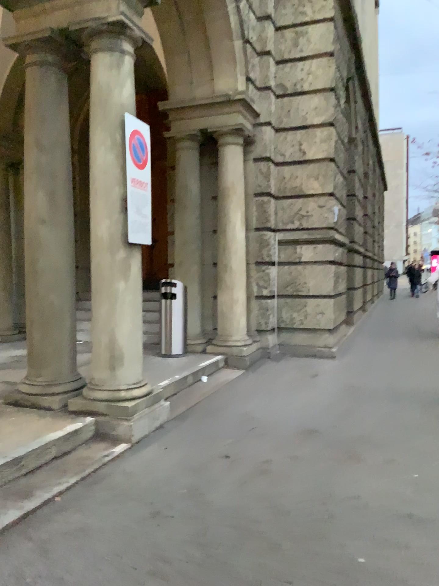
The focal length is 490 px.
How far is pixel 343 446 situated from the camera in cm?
366

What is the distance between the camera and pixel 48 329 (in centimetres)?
416

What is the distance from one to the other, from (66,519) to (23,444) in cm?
79

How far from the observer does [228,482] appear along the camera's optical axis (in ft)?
10.0

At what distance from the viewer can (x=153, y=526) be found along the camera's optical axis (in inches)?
100

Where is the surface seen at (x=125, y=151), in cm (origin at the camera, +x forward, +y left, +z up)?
(387, 74, 108)

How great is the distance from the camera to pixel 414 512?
8.86 feet

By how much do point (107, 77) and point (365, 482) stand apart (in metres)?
3.50

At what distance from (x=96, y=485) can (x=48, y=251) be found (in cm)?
202

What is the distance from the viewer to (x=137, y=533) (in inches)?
97.6

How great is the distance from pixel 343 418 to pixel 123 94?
130 inches

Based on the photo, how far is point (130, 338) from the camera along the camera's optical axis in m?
3.93

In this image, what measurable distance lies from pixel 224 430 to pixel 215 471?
0.79 metres

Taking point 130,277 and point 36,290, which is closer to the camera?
point 130,277

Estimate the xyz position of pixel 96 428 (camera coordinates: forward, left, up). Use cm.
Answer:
(379, 96, -110)

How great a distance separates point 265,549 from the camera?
235 cm

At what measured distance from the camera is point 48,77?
13.5 ft

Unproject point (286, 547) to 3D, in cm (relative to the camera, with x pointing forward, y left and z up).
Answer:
(237, -33, -127)

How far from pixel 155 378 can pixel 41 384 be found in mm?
968
